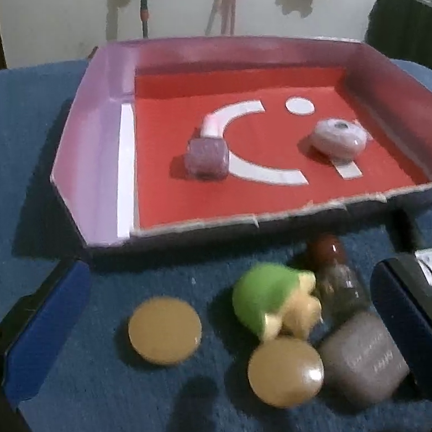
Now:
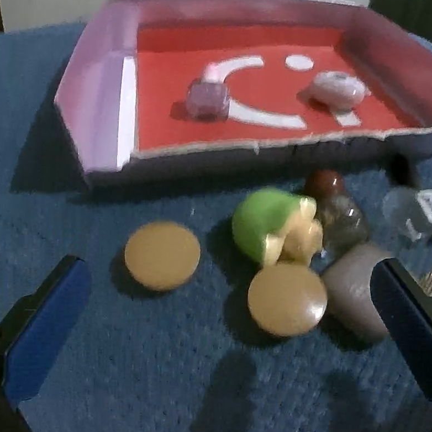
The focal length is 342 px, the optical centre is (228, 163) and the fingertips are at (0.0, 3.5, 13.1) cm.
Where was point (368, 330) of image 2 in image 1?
[363, 397]
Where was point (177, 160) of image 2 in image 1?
[177, 236]
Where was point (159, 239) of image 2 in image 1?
[161, 315]
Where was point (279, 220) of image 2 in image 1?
[279, 299]
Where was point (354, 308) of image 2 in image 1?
[350, 379]
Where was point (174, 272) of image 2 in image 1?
[176, 347]
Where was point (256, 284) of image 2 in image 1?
[256, 358]
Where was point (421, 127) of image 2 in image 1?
[423, 182]
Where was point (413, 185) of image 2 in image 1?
[413, 244]
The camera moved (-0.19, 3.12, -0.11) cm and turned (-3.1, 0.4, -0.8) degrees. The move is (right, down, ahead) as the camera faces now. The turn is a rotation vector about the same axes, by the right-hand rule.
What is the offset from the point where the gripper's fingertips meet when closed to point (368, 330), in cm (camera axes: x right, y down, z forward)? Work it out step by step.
Match in image 1: (363, 397)
Lens distortion: too large to triangulate
Depth ≈ 13.8 cm
Right of the camera ≈ 6.6 cm
Down from the camera ≈ 7.9 cm
Offset = (right, down, depth) − fingertips = (6.6, 7.9, 13.8) − (0.0, 3.5, 13.1) = (6.6, 4.4, 0.7) cm
Between the fingers? no
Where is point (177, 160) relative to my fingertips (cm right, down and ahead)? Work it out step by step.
Match in image 1: (177, 236)
Lens distortion: small
Corrected for the turn = (177, 236) rotated by (3.1, -0.4, 0.8) degrees = (174, 216)
Parallax in y = 216 − 160 = 56 px
Pixels from centre = 216 − 163 = 53 px
Depth = (focal length × move down − pixels from centre × move ahead) / parallax = (342 × 3.12 − 53 × (-0.11)) / 56 = (1067.04 − (-5.83)) / 56 = 1072.87 / 56 = 19.2 cm
Right of the camera = (x − centre x) × depth / focal length = (177 − 228) × 19.2 / 342 = -2.9 cm
Down from the camera = (y − centre y) × depth / focal length = (160 − 163) × 19.2 / 342 = -0.2 cm
Offset = (right, down, depth) − fingertips = (-2.9, -0.2, 19.2) − (0.0, 3.5, 13.1) = (-2.9, -3.7, 6.1) cm
Between the fingers? no
